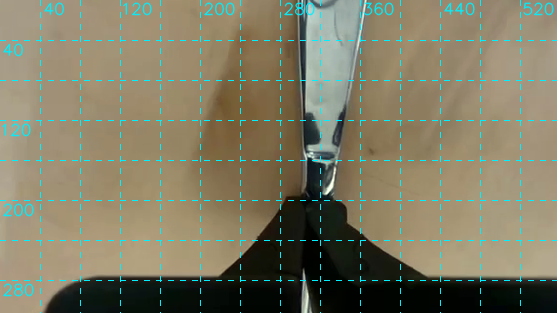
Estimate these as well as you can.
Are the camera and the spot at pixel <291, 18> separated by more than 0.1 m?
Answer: no
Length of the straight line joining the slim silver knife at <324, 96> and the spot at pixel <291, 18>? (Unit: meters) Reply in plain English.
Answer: Close to 0.022 m.
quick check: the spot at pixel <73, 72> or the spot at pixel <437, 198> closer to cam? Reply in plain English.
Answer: The spot at pixel <73, 72> is closer to the camera.
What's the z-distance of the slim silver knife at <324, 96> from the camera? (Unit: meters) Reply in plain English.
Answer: Roughly 0.087 m from the viewpoint.
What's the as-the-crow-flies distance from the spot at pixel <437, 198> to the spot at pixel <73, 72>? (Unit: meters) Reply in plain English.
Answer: Around 0.115 m, point to point.
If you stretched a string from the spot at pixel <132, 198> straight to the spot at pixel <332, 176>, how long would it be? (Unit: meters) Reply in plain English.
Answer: About 0.060 m.
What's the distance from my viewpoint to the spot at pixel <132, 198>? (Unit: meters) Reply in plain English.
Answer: Approximately 0.092 m.
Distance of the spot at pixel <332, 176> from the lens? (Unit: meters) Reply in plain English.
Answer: It's 0.096 m away.
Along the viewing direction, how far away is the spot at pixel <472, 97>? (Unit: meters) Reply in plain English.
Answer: 0.096 m from the camera.
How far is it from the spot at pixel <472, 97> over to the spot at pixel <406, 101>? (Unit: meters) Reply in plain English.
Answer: Approximately 0.022 m.
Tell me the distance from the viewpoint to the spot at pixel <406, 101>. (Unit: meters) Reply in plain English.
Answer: The camera is 0.094 m from the spot at pixel <406, 101>.
